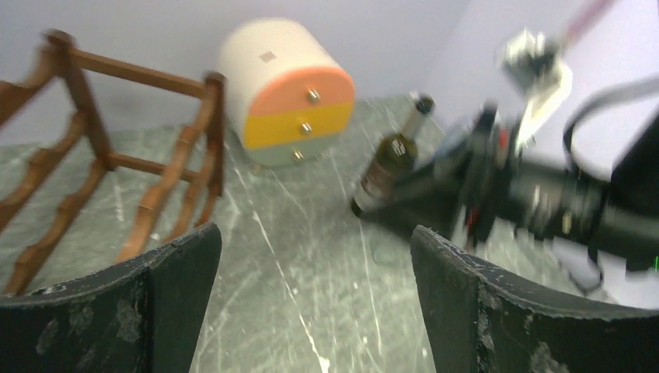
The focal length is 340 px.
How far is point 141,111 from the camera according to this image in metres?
0.69

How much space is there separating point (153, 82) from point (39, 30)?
231mm

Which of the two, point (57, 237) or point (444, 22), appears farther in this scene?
point (444, 22)

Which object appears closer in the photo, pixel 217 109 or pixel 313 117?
pixel 217 109

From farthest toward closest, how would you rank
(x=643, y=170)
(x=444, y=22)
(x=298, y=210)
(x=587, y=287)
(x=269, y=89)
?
(x=444, y=22)
(x=587, y=287)
(x=298, y=210)
(x=269, y=89)
(x=643, y=170)

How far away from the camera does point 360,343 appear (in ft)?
1.81

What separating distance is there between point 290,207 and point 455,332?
1.954 ft

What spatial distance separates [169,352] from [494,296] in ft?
0.30

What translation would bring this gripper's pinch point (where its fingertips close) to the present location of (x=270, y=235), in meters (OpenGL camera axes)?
(-0.104, -0.071, -0.484)

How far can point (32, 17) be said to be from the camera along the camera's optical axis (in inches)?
19.76

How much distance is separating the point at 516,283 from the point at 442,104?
1.02 metres

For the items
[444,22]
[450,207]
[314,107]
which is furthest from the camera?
[444,22]

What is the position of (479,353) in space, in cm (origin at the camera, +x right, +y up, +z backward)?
(3.7, -4.1, -8.3)

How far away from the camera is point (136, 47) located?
0.59 m

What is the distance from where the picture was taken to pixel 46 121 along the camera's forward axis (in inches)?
24.35

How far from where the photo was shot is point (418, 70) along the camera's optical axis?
0.99 m

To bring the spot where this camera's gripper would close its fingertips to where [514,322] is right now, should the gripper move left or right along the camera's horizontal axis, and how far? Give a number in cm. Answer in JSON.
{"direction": "right", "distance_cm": 4.4}

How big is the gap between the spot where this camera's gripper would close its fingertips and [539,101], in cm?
17.6

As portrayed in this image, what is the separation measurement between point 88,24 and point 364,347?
2.275 feet

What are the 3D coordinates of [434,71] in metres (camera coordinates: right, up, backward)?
(0.324, 0.356, -1.018)

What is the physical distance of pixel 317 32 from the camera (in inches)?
29.12

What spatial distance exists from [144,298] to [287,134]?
1.874ft

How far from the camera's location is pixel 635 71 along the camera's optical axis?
61.4cm

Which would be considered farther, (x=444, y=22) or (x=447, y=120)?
(x=447, y=120)

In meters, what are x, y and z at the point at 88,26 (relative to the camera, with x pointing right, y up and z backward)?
(-0.390, 0.265, -0.539)

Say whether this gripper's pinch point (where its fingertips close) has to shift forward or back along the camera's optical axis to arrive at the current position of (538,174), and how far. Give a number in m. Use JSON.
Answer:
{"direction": "forward", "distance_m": 0.081}

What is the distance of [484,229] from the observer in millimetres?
243
